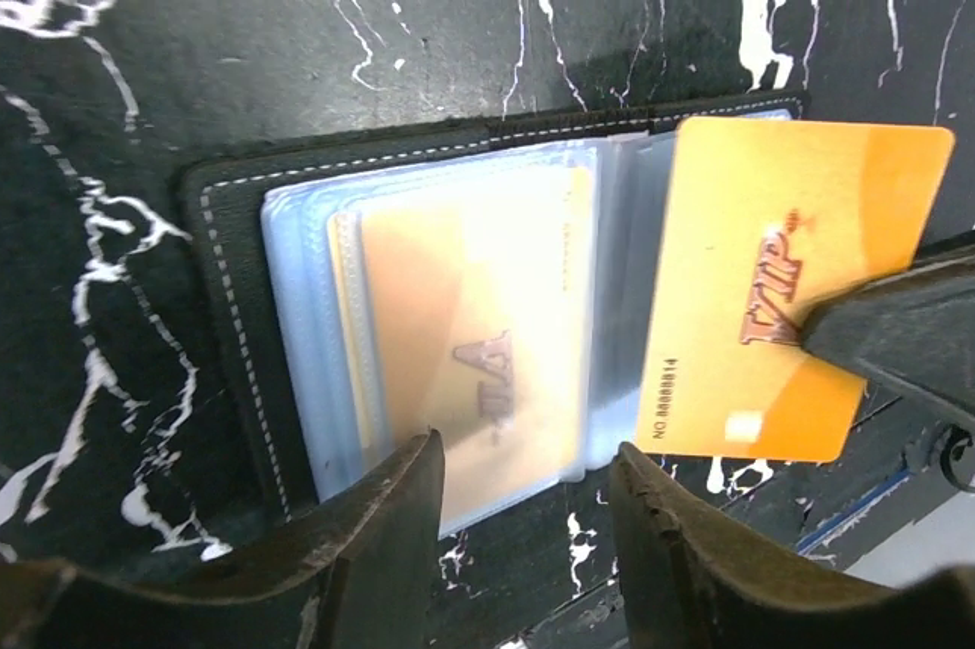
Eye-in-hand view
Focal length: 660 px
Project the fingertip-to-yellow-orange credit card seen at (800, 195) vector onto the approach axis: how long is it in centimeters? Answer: 3.1cm.
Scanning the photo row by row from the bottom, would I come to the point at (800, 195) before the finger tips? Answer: No.
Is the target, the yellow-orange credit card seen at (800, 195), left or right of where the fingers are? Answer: Right.
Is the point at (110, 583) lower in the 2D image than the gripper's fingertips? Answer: Yes.
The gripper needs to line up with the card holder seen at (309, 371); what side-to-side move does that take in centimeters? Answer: Left by 4.2cm.
